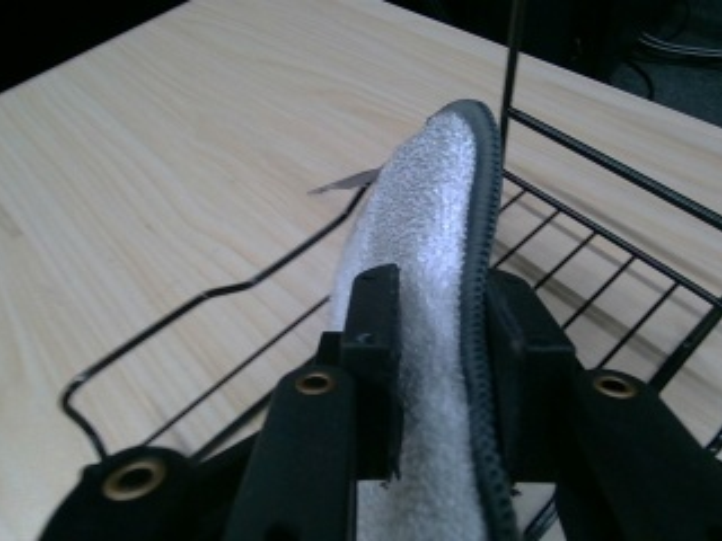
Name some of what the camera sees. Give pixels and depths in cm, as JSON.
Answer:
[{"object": "white slipper", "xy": [423, 226], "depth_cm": 10.8}]

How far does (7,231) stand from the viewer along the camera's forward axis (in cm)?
29.2

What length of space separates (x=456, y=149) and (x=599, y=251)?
14.2 cm

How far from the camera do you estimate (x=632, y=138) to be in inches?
10.40

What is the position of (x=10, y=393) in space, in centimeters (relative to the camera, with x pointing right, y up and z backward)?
(-15.8, -5.5, -22.8)

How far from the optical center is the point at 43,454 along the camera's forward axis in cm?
20.8

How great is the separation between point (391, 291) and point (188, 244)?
19.9 cm

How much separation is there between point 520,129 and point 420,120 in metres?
0.059

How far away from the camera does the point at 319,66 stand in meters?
0.346

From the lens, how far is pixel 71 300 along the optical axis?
0.832 feet

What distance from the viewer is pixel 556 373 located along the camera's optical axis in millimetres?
71

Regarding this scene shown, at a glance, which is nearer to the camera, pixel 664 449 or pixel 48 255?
pixel 664 449

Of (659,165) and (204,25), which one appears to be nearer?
(659,165)

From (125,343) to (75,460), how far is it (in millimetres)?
52

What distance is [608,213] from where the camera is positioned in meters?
0.237

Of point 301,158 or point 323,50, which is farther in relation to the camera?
point 323,50

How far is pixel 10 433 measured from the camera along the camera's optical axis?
0.710 feet

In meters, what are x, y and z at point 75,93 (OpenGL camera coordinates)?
(-0.208, 0.130, -0.368)
